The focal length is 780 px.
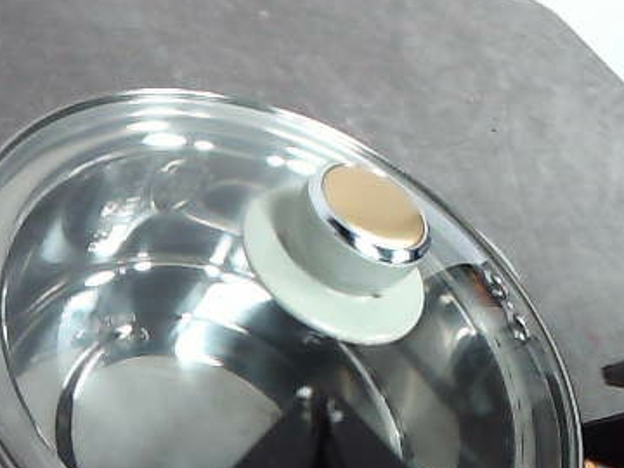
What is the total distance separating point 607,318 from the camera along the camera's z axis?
652mm

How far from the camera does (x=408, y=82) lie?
78.4 cm

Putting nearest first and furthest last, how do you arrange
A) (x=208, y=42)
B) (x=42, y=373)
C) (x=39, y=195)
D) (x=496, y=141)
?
(x=39, y=195) < (x=42, y=373) < (x=208, y=42) < (x=496, y=141)

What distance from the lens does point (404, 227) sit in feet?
0.839

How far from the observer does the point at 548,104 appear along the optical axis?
0.904 m

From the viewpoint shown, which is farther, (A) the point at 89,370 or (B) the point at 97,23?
(B) the point at 97,23

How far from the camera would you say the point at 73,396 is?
34.9 centimetres

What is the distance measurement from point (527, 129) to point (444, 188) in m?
0.204

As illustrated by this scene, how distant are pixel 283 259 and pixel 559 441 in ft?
0.453

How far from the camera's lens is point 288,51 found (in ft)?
2.354

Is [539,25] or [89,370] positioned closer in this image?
[89,370]

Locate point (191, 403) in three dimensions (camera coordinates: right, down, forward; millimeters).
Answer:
(-58, 82, 378)

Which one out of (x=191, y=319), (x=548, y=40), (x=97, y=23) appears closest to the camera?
(x=191, y=319)

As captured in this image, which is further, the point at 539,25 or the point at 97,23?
the point at 539,25

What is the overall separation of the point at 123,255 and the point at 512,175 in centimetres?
48.9

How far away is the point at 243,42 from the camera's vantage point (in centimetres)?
69.1

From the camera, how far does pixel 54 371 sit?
0.332m

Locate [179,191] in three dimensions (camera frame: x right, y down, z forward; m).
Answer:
(-0.059, -0.019, 0.350)

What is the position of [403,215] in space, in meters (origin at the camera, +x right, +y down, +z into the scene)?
(0.030, -0.006, 0.260)

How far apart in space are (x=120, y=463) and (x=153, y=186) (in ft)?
0.400

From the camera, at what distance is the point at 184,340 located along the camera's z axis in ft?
1.268

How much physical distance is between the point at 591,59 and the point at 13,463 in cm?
103.2

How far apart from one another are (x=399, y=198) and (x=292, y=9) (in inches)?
21.85
